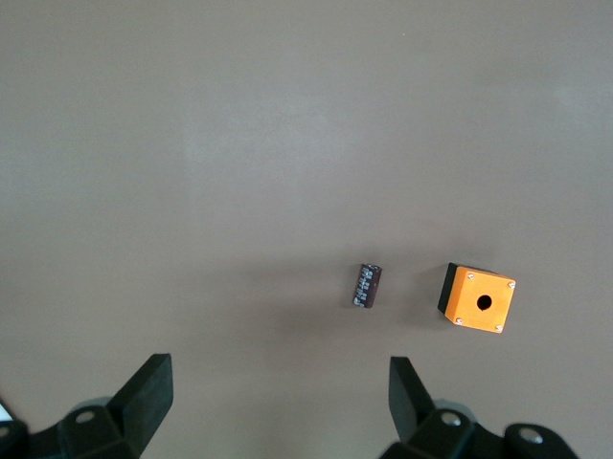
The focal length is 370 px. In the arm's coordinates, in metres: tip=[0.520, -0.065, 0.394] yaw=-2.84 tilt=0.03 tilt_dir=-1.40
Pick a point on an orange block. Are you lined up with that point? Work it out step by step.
Orange block: at (475, 295)
Where the gripper would land: (298, 248)
Error right in the picture: about 0.242 m
Error up in the picture: about -0.060 m
Picture right, in the arm's axes = (cos(yaw), sin(yaw)) = (cos(-2.84), sin(-2.84)) = (-0.955, -0.297)
Picture up, in the arm's axes = (-sin(yaw), cos(yaw)) = (0.297, -0.955)
Move = error right * picture right + error up * picture up = 0.242 * (-0.955, -0.297) + (-0.060) * (0.297, -0.955) = (-0.249, -0.015) m
Target = tip + move = (0.520, -0.065) + (-0.249, -0.015) = (0.271, -0.080) m
Distance to move = sqrt((-0.249)^2 + (-0.015)^2) = 0.249 m
Lined up (within 0.02 m)? 0.249 >= 0.02, so no
